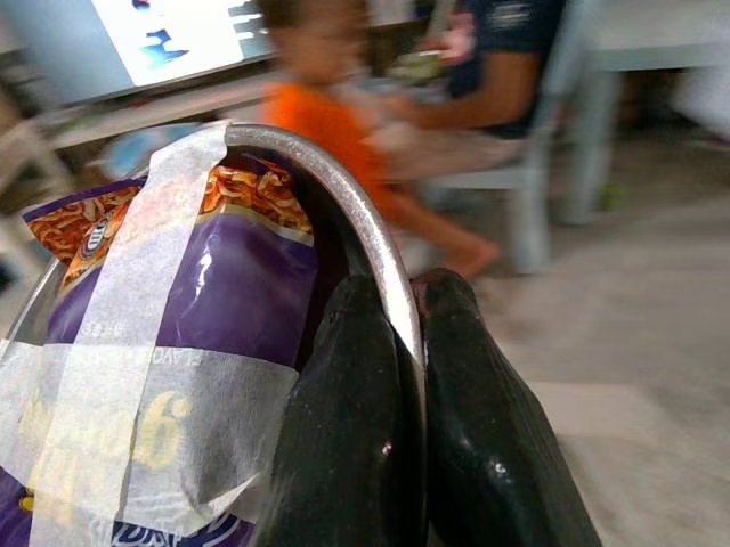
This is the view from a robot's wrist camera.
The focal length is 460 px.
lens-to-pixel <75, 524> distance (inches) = 3.5
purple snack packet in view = Y
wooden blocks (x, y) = Not in frame
